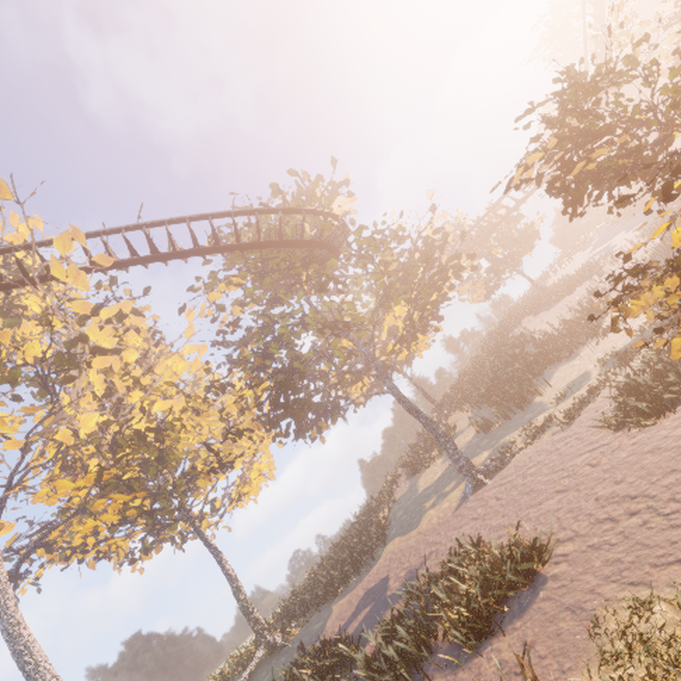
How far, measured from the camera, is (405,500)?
96.6 feet

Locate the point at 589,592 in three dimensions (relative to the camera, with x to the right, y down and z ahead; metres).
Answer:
(5.08, 5.16, 8.84)

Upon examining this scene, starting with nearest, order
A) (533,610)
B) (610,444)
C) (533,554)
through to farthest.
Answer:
(533,610), (533,554), (610,444)

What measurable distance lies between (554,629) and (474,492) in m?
12.4

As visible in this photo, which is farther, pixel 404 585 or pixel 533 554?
pixel 404 585

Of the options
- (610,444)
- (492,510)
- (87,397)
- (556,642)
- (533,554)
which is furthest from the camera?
(87,397)

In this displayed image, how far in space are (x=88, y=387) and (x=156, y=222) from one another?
1006 centimetres

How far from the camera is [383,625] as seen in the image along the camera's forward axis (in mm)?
14365

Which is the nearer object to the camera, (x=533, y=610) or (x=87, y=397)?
(x=533, y=610)

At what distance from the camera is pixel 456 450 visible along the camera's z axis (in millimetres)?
22138

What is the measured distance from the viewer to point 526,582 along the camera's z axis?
10219mm

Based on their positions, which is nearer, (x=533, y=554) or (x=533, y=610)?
(x=533, y=610)

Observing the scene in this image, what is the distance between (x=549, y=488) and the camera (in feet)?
47.4

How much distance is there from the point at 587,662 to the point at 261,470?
88.1ft

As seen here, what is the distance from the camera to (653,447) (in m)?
11.6

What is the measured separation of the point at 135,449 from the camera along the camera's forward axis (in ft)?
75.7

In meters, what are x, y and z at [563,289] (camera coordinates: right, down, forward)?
(19.86, -4.39, 40.51)

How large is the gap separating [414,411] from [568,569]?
45.6 ft

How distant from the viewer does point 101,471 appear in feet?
70.2

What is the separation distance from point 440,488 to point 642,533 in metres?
17.1

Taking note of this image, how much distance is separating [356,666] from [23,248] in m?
20.3

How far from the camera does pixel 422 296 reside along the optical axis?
926 inches

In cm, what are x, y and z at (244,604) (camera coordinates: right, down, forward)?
(-563, 1554, 2515)
